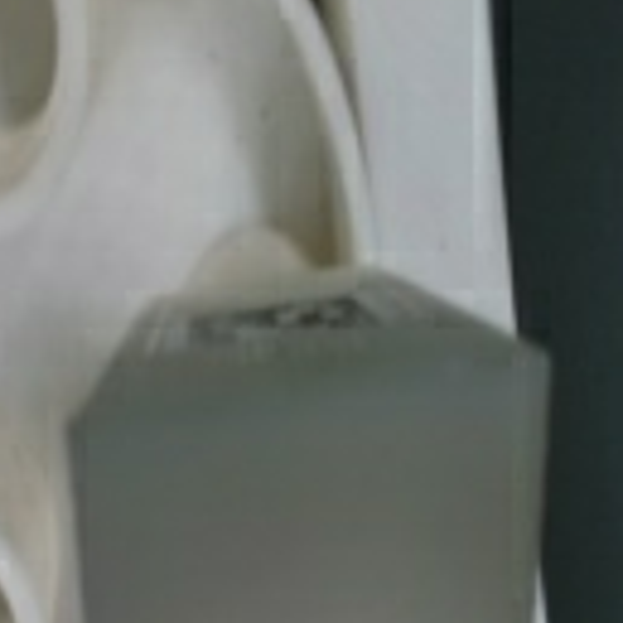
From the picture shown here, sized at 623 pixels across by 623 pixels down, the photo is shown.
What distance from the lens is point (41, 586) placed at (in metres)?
0.135

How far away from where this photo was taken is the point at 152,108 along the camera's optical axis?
13.4 cm

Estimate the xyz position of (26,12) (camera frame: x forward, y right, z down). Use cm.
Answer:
(13.2, -5.0, -3.0)

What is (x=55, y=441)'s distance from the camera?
14.2 cm

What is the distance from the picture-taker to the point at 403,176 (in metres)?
0.121

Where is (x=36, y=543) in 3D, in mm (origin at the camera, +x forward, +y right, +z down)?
(136, -51, 24)

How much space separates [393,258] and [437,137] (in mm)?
12

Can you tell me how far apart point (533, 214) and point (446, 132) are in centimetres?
4.6

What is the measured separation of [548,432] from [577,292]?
18mm

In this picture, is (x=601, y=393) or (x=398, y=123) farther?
(x=601, y=393)

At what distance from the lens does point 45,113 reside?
0.132m

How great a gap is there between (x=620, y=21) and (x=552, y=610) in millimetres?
73

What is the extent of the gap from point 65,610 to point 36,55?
5.8 cm

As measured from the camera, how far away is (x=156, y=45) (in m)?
0.133

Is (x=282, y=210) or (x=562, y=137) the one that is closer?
(x=282, y=210)

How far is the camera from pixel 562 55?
15.4 cm

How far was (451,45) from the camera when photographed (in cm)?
11.8

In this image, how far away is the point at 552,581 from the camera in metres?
0.175

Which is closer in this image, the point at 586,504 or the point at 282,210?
the point at 282,210

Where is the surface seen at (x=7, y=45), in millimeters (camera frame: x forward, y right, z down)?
(133, -54, -27)
